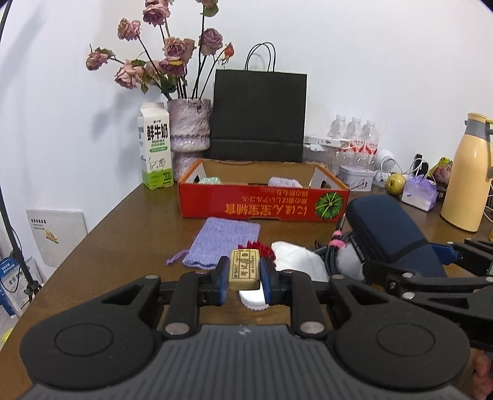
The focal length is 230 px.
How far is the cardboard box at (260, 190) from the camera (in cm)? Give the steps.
True span: about 32.5 cm
Edges: (178, 187), (348, 194)
Span in pixels = sqrt((348 - 178)^2 + (194 - 187)^2) = 170 px
Distance = focal length * true span / span in pixels = 230 * 32.5 / 170 = 44.0 cm
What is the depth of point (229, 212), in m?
0.433
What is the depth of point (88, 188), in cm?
75.6
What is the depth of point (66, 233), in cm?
81.2
